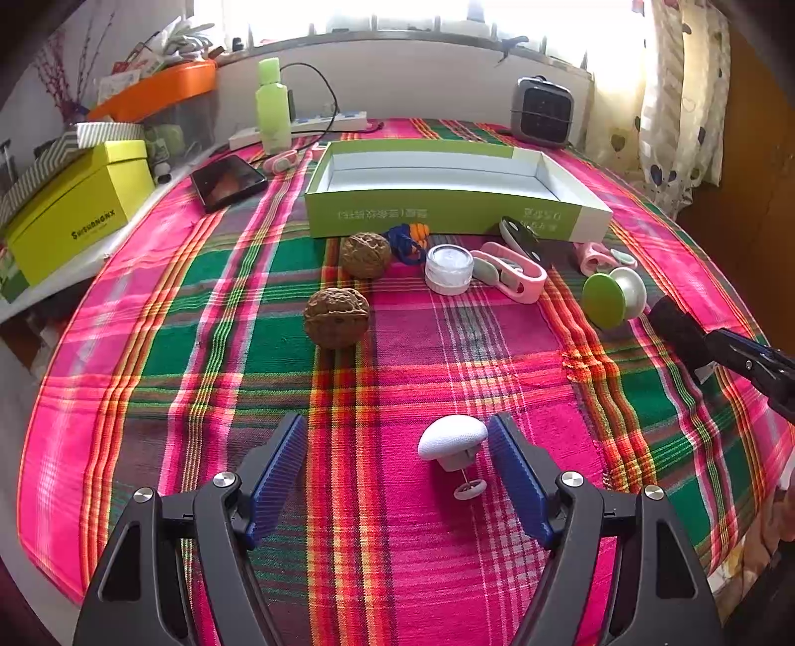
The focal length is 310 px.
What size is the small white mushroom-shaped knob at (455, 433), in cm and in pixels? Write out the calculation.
True span ≈ 1.9 cm
Edges: (440, 464), (464, 415)
Apparent span = √((464 - 440)² + (464 - 415)²) = 55 px
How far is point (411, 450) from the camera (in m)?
0.117
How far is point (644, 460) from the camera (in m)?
0.104
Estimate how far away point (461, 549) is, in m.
0.091
